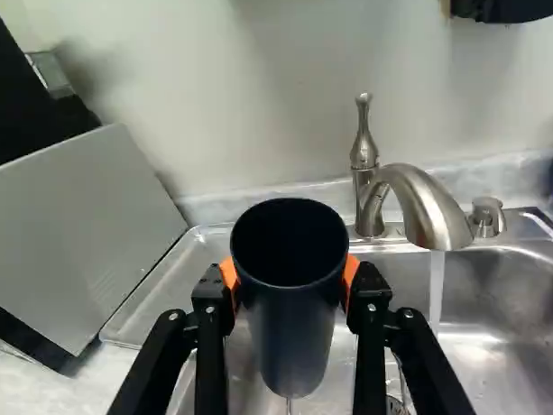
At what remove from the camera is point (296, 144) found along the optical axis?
48.9cm

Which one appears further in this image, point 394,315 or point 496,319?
point 496,319

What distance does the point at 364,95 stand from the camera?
290 millimetres

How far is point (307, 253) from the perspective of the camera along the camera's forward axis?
0.16m

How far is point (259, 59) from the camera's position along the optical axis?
41.7 cm

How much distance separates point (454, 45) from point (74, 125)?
26.93 inches

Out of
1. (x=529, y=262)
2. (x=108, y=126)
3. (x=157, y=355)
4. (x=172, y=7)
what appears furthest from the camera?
(x=108, y=126)

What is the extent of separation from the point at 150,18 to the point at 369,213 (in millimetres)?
552

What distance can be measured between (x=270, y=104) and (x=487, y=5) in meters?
0.36

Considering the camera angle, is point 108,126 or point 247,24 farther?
point 108,126

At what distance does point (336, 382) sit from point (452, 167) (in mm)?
492

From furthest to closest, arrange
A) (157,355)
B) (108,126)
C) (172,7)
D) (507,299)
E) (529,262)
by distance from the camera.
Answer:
(108,126) > (172,7) > (507,299) > (529,262) > (157,355)

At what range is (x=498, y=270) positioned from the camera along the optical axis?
1.121ft

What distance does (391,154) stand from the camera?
0.45 metres

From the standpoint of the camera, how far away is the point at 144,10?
1.372 feet

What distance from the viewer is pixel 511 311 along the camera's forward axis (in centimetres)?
34.5

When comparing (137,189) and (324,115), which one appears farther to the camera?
(137,189)

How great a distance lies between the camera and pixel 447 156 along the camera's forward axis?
425 mm

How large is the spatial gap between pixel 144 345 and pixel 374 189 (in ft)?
1.02

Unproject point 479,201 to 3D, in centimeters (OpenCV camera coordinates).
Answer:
(35.7, -1.0, 35.6)

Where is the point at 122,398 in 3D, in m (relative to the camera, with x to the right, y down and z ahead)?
(-0.060, 0.074, 0.083)

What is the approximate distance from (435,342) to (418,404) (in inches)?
1.11

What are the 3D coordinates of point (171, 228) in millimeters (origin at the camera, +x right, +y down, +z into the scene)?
(-269, 56, 572)
